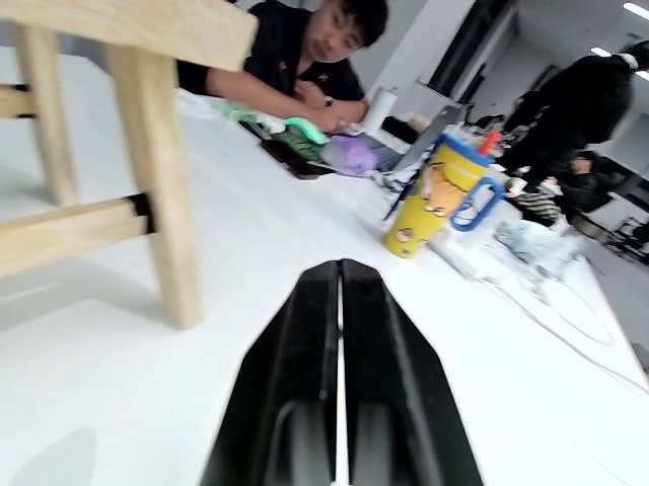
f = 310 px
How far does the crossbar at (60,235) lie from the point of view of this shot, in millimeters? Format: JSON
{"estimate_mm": 150}
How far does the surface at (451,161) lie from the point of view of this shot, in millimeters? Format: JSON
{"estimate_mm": 459}
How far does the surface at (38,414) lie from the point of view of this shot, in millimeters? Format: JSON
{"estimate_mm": 178}
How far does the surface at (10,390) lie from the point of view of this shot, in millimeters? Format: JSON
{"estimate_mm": 180}
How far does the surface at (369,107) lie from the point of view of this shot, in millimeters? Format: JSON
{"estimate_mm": 1268}
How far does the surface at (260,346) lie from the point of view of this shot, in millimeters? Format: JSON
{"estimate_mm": 66}
